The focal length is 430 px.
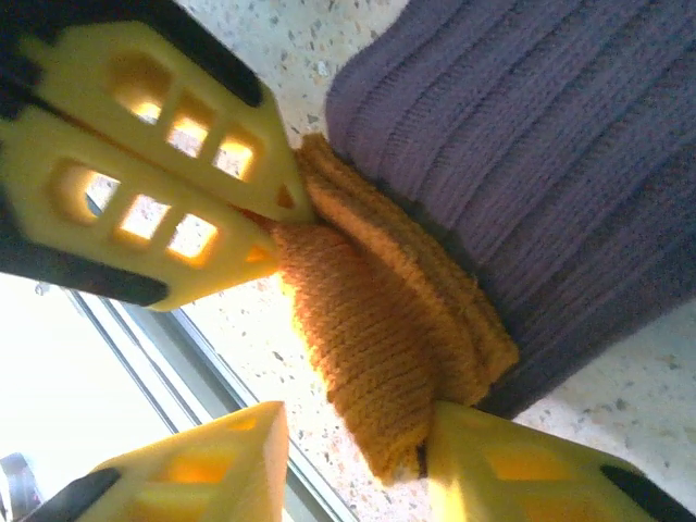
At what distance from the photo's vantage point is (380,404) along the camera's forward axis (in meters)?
0.079

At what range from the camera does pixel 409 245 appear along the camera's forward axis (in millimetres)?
91

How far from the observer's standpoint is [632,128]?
0.227 ft

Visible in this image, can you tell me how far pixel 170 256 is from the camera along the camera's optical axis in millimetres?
82

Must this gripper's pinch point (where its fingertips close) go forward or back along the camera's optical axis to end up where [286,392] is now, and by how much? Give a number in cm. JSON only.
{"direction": "forward", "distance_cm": 7.2}

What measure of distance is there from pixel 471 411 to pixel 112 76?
90 millimetres

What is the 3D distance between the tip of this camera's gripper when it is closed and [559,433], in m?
0.050

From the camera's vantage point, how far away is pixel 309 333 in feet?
0.288

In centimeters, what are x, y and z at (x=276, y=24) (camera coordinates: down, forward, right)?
(-6.8, 12.0, -2.1)

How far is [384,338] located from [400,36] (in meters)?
0.064

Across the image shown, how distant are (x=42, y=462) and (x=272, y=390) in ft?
1.789

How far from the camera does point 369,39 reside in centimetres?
10.4

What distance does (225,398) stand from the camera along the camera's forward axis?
0.223 m

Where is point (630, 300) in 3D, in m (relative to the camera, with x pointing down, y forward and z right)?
(0.006, 0.077, 0.051)

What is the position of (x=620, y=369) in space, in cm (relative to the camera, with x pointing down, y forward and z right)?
(2.2, 8.9, 5.7)

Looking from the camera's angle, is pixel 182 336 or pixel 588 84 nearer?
pixel 588 84

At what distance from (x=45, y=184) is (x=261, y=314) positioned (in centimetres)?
10.2

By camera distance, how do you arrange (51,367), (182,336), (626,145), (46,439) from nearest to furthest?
(626,145) → (182,336) → (51,367) → (46,439)

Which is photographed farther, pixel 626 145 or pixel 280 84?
pixel 280 84

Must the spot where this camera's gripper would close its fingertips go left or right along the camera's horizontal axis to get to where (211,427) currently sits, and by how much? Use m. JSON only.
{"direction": "left", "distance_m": 0.027}

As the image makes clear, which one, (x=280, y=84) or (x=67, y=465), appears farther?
(x=67, y=465)

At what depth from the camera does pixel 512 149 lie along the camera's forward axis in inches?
3.12

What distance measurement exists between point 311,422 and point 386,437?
3.56 inches

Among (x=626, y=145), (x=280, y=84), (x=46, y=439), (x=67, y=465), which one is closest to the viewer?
(x=626, y=145)

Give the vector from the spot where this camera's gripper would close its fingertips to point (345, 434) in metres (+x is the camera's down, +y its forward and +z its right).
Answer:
(0.025, 0.057, -0.003)

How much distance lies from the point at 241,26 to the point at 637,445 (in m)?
0.151

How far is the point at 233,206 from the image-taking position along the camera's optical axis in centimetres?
9.0
